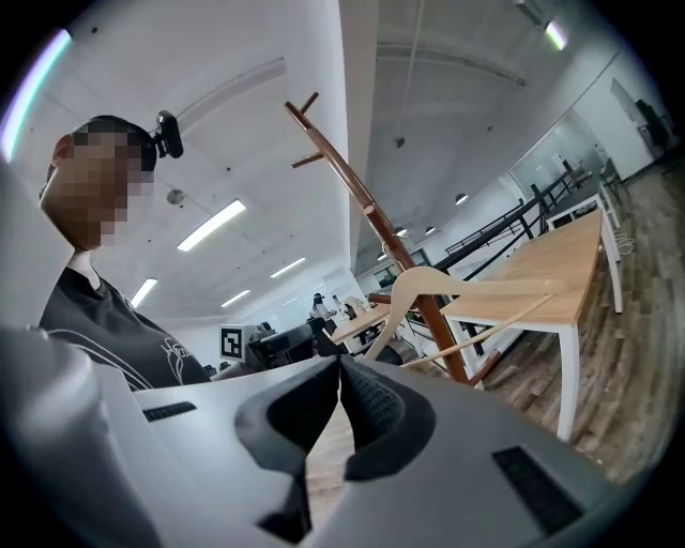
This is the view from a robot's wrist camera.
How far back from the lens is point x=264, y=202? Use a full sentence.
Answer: Looking through the camera, point x=264, y=202 is about 271 centimetres away.
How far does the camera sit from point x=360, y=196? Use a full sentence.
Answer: Point x=360, y=196 is at a depth of 30 centimetres.
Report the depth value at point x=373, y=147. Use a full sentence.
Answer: The distance between the lens and point x=373, y=147 is 213 centimetres.
